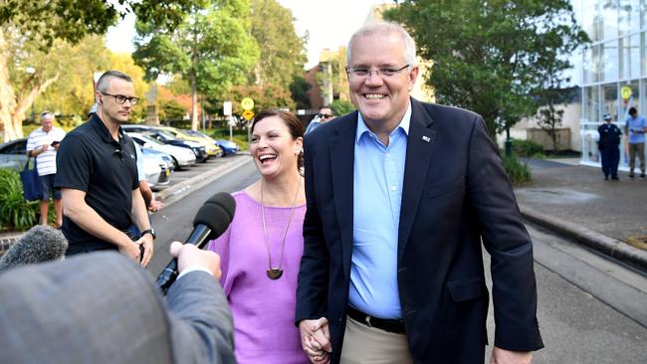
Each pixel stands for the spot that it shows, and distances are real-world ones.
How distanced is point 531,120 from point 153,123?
75.3 feet

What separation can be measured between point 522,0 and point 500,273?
48.3 ft

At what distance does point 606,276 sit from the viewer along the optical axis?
7.31 metres

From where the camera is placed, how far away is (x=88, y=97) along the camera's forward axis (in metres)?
57.9

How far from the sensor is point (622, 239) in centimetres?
875

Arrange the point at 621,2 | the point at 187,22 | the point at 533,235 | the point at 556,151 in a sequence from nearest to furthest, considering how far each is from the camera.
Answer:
the point at 533,235 < the point at 621,2 < the point at 556,151 < the point at 187,22

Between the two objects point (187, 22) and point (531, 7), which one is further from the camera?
point (187, 22)

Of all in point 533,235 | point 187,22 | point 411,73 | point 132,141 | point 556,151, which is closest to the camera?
point 411,73

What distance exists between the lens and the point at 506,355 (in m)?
2.33

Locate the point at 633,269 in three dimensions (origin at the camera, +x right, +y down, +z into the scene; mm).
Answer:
(3828, 1075, 7688)

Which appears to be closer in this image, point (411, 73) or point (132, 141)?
point (411, 73)

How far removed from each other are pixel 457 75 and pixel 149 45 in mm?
32445

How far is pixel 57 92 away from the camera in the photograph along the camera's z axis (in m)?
50.0

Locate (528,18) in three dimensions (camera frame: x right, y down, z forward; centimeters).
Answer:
(532, -426, 1620)

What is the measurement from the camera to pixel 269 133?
10.3 feet

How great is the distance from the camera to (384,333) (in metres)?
2.45

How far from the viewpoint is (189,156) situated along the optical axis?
2511 centimetres

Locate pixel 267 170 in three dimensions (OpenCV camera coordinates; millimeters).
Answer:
(-275, -56, 3049)

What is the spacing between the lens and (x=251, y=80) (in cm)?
7325

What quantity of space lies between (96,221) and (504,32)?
13.8 meters

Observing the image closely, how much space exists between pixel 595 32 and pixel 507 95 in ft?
26.5

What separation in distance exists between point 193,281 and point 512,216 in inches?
56.0
